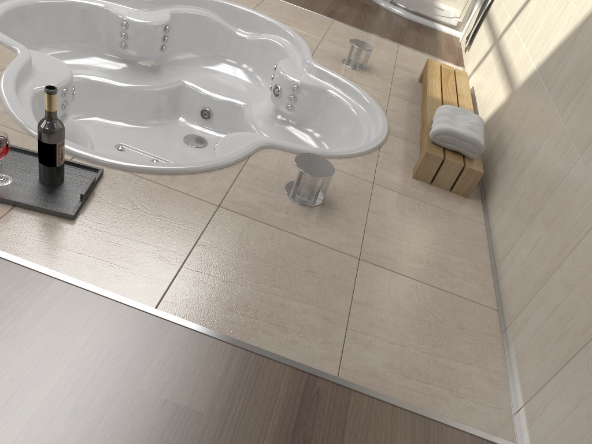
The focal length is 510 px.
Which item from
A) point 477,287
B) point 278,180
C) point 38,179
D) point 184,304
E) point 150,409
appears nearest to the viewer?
point 150,409

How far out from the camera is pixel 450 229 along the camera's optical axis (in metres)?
2.00

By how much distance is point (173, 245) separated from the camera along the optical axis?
1.51 metres

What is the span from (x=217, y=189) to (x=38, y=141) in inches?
22.5

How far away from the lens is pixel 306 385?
4.16ft

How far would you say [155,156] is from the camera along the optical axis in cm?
292

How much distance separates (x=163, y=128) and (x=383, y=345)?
2.23m

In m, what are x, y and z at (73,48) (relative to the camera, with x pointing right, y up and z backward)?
(-1.27, 0.99, -2.93)

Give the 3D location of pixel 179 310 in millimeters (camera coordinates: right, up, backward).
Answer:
(-303, -229, -1333)

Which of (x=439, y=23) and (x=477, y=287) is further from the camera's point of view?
(x=439, y=23)

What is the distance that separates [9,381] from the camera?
1068mm

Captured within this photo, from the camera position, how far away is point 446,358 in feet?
4.83

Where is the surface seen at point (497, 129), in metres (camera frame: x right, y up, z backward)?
(0.97, 0.45, -2.47)

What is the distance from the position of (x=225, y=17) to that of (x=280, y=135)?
945mm

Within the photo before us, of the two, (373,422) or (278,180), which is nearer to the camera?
(373,422)

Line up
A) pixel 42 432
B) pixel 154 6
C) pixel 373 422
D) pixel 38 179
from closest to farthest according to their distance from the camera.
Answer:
pixel 42 432 < pixel 373 422 < pixel 38 179 < pixel 154 6

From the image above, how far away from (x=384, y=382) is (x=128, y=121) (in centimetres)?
235

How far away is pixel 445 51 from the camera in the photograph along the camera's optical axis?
391cm

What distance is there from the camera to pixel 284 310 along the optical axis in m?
1.44

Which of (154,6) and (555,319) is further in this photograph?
(154,6)

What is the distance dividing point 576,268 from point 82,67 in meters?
2.71

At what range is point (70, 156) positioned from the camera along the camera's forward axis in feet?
5.51

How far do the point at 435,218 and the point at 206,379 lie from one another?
1.19 meters
